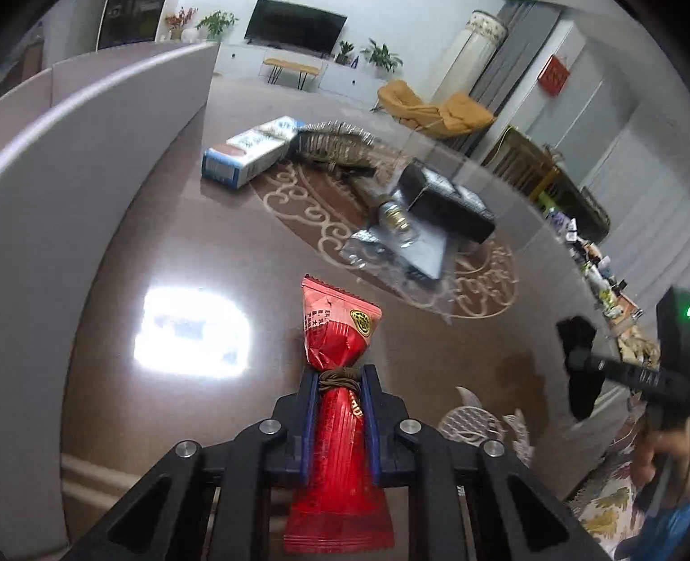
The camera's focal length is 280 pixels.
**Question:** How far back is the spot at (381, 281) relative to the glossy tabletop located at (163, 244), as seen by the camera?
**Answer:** 2.0 inches farther.

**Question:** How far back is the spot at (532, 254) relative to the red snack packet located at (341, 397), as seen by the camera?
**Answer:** 11.9 inches farther.

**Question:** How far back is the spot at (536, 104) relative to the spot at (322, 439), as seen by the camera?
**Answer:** 75.2 inches farther.

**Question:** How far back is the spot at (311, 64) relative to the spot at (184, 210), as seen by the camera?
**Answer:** 79.6 inches farther.

